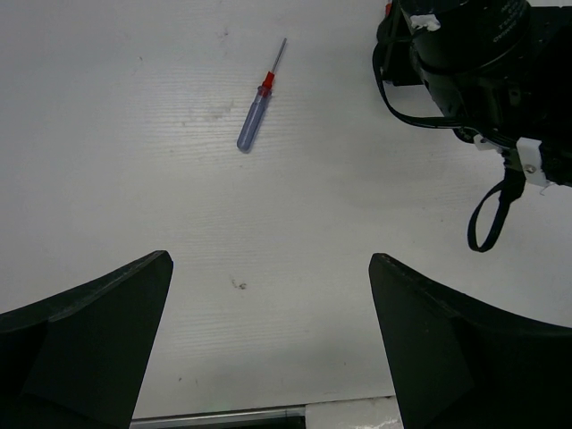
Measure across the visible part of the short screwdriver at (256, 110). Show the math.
True size ≈ 13.3 cm
Edges: (241, 151), (285, 38)
Apparent size = √((285 − 241)² + (151 − 38)²) = 121 px
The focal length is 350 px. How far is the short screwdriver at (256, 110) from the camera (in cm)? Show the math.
Distance = focal length × true size / apparent size = 350 × 13.3 / 121 = 38.5 cm
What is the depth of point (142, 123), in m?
0.371
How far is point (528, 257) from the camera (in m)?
0.391
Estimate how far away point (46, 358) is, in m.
0.072
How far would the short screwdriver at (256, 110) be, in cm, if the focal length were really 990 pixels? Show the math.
Distance = focal length × true size / apparent size = 990 × 13.3 / 121 = 108.8 cm
